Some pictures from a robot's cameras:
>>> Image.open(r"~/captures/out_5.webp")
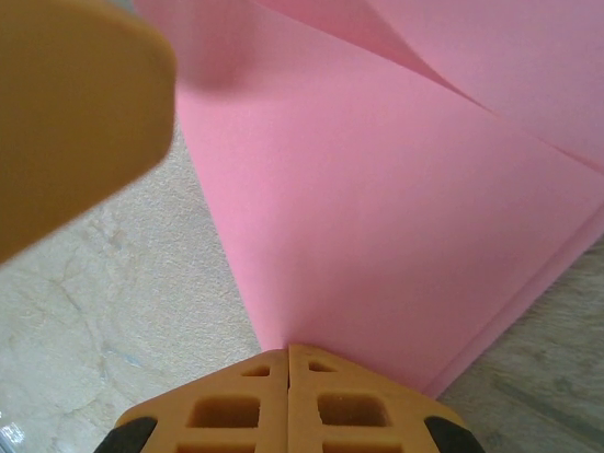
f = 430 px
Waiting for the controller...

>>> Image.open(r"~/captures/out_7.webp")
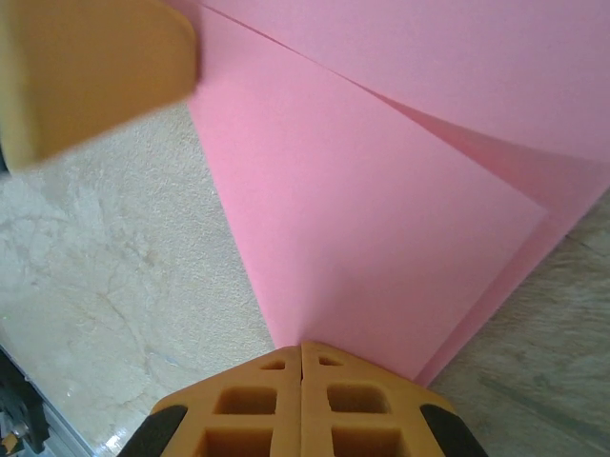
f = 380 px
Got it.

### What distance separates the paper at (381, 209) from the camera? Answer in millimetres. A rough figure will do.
I'd estimate 70 millimetres.

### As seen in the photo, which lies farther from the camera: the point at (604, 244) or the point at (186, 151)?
The point at (186, 151), by depth.

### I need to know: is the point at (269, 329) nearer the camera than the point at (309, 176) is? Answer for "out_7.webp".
No.

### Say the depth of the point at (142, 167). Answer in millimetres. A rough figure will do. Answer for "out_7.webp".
Somewhere near 107 millimetres.

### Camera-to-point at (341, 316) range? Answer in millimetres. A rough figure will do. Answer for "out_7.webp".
83 millimetres from the camera.

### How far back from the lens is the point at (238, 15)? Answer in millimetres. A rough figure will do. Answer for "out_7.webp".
Maybe 72 millimetres.

